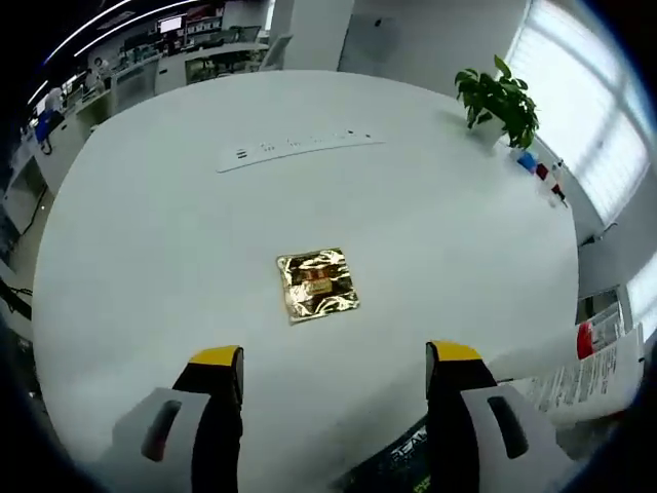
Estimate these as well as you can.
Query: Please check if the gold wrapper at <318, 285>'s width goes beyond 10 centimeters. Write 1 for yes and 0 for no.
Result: 0
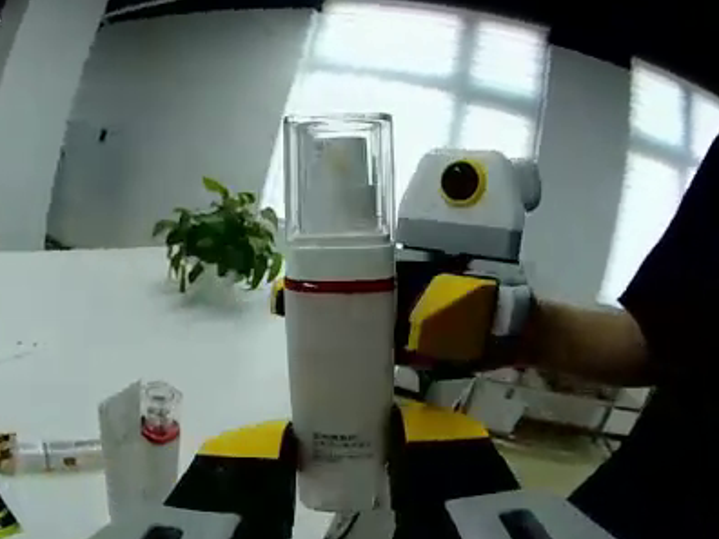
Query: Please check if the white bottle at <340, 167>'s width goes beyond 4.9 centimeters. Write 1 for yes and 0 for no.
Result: 0
